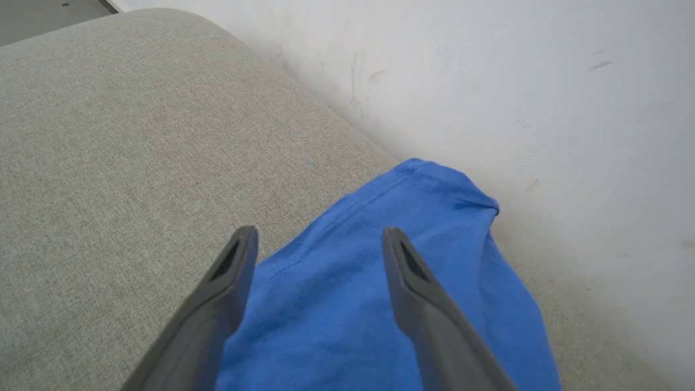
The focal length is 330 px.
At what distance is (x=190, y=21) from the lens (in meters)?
0.444

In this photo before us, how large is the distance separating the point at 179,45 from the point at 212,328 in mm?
413

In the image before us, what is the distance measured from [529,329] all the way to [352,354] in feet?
0.406

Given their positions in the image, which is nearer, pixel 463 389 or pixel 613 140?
pixel 463 389

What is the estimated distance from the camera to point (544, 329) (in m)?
0.219

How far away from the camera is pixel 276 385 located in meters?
0.162

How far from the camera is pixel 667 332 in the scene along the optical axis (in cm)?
32.9

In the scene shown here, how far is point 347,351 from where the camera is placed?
17.8 centimetres

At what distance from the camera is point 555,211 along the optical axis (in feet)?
1.179

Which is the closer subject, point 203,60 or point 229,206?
point 229,206

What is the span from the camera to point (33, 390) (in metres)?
0.152

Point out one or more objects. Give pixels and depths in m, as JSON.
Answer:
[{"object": "white wall", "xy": [496, 55], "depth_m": 0.329}]

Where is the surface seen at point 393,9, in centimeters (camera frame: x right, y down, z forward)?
(4.9, -20.4, 38.1)

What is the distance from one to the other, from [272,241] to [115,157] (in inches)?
5.95

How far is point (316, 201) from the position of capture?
0.272m

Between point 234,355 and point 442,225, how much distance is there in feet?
0.612

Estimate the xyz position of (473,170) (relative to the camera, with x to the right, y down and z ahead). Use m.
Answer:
(0.148, -0.029, 0.406)
